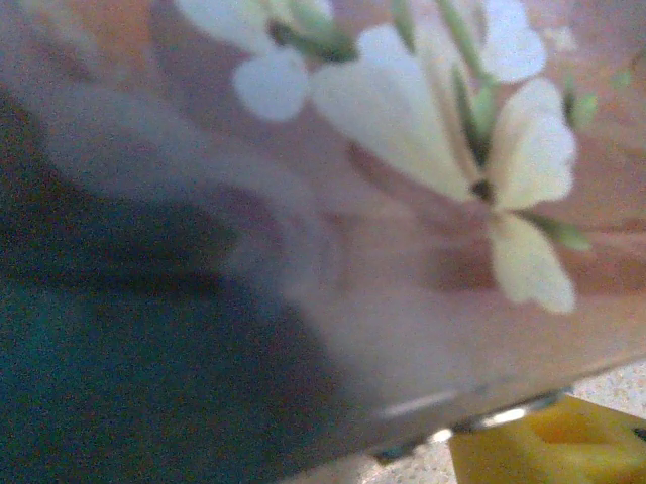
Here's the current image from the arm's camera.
What depth does the camera see pixel (534, 468) at, in centimetres? Number only. 5.5
I'd like to know the distance between pixel (559, 451) and pixel (534, 468). (in centimetres) Number only. 0.5
Camera-to-pixel (559, 451) range, in centimetres? Number only. 5.6
depth of pixel (552, 451)
(in centimetres) Number only. 5.6
